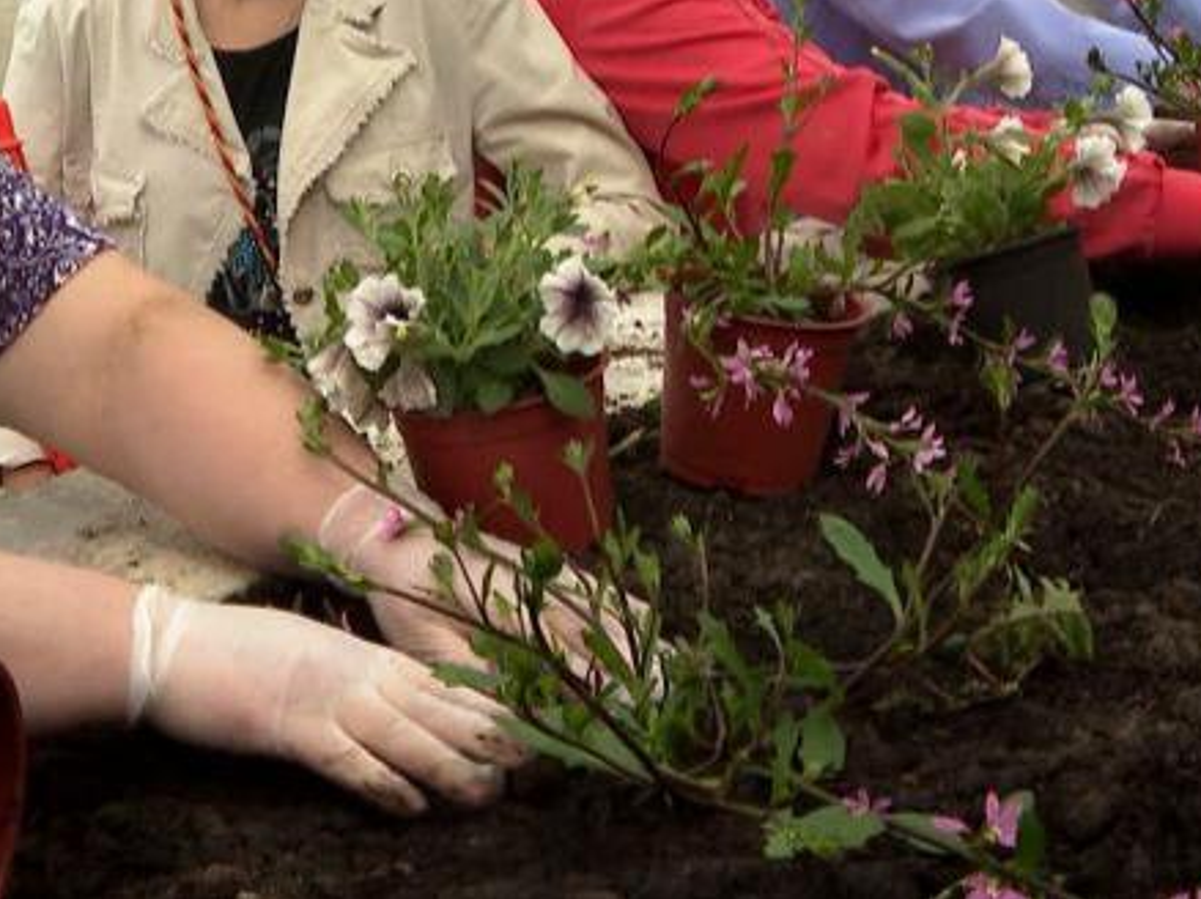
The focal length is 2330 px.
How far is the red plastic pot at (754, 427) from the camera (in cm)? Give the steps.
Opposite edges: (661, 383), (845, 383)
Actual size ≈ 17.5 cm
Size in pixels = 845 - 661 = 184 px
Depth = focal length · actual size / size in pixels = 2330 · 17.5 / 184 = 221.6 cm
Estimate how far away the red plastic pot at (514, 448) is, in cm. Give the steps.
Opposite edges: (402, 446), (608, 446)
Actual size ≈ 18.1 cm
Size in pixels = 608 - 402 = 206 px
Depth = focal length · actual size / size in pixels = 2330 · 18.1 / 206 = 204.7 cm
